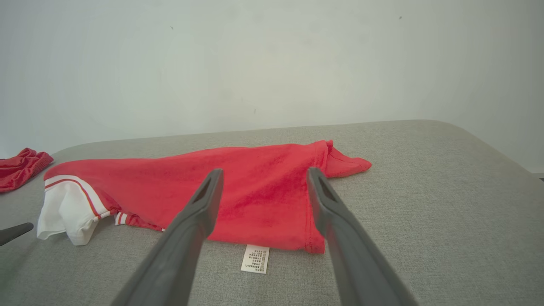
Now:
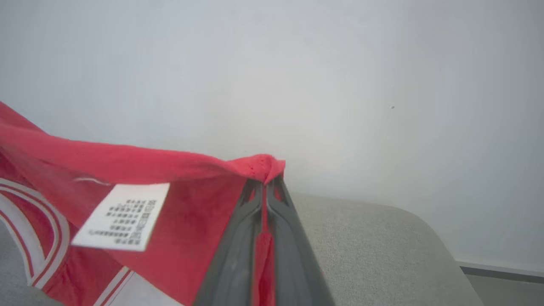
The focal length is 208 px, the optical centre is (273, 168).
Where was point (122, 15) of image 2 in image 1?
out of view
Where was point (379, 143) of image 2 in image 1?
[394, 60]
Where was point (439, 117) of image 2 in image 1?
[451, 17]
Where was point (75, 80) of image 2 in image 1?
[78, 69]
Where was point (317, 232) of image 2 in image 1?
[352, 143]
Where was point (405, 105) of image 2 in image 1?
[414, 10]
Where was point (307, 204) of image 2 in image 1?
[334, 128]
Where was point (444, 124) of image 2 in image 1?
[457, 23]
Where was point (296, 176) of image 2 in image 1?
[314, 117]
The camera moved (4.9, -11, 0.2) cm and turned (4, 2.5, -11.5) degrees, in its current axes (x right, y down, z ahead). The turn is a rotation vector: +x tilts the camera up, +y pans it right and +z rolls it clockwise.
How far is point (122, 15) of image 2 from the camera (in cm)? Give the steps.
Same point in image 1: out of view, so can't triangulate
Depth by eye ≈ 51.5 cm
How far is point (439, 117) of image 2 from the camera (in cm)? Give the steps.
Same point in image 1: (451, 17)
Lens distortion: too large to triangulate
Depth by eye ≈ 50.2 cm
